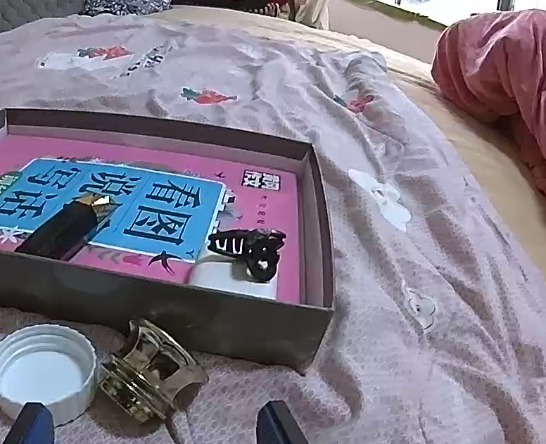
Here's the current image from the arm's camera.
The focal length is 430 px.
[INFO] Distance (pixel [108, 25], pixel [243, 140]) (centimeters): 70.6
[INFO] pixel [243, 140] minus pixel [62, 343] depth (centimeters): 20.5
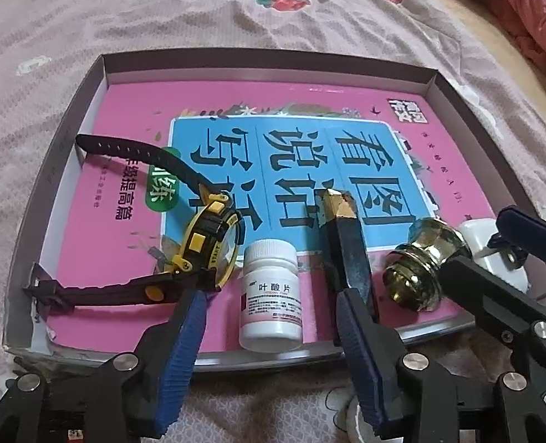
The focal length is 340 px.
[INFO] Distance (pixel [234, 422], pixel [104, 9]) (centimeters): 43.0
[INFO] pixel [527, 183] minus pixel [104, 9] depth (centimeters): -6.6
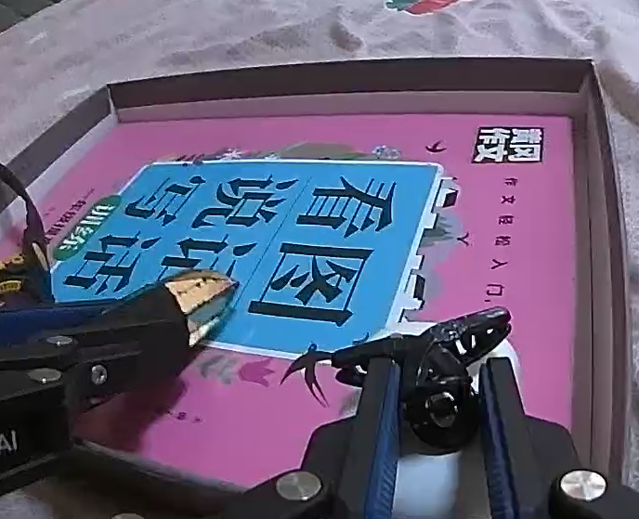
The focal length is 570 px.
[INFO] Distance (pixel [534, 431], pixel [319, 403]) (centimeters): 8.4
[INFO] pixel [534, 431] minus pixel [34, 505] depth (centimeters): -7.6
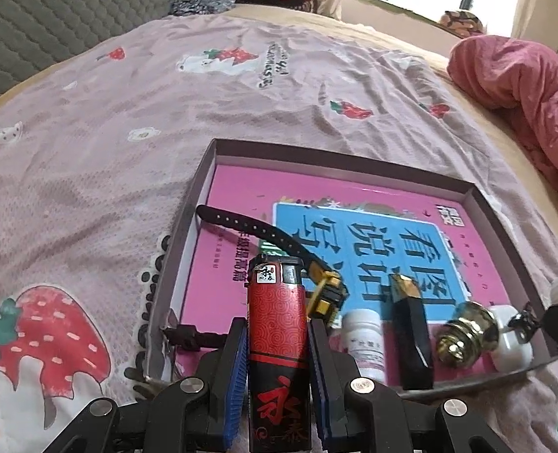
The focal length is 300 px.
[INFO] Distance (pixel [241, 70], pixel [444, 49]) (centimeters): 279.2
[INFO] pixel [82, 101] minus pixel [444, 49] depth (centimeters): -188.7
